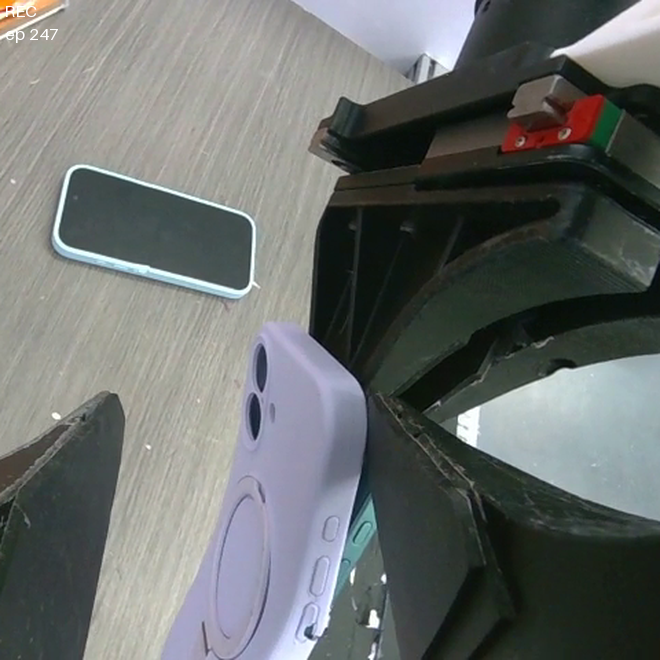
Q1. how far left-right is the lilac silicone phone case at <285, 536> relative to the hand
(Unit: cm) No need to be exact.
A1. 1 cm right

